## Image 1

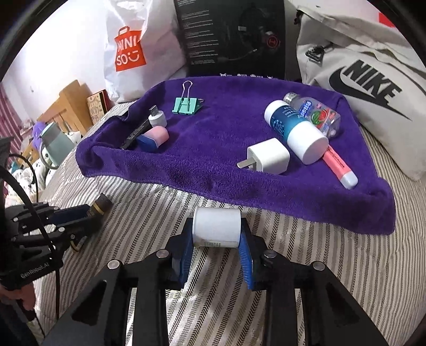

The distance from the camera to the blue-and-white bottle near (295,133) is 5 inches.
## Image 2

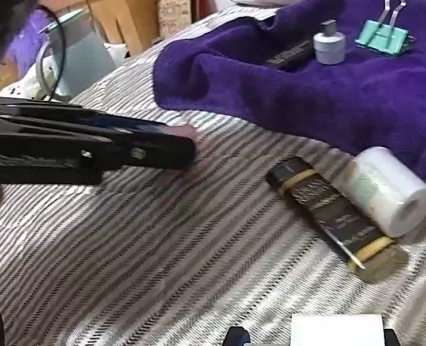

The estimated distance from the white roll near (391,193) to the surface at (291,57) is 7 inches.
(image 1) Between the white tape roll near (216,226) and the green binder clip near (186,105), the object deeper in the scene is the green binder clip.
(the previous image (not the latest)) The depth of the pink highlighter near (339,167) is 5 inches.
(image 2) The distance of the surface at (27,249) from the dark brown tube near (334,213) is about 8 inches.
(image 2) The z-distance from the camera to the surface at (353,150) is 7 inches.
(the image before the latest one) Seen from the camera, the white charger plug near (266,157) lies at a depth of 5 inches.
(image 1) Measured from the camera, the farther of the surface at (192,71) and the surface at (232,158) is the surface at (192,71).
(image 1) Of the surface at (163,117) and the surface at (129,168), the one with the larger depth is the surface at (163,117).
